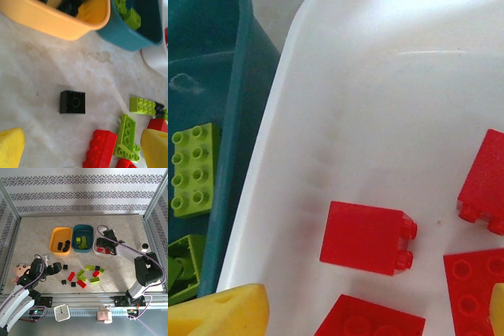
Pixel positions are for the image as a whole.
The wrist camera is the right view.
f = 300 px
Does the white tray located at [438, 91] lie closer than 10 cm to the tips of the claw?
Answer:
no
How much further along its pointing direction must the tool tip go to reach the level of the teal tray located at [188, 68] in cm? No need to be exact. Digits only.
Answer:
19
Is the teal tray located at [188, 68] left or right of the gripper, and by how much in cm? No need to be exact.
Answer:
left 15
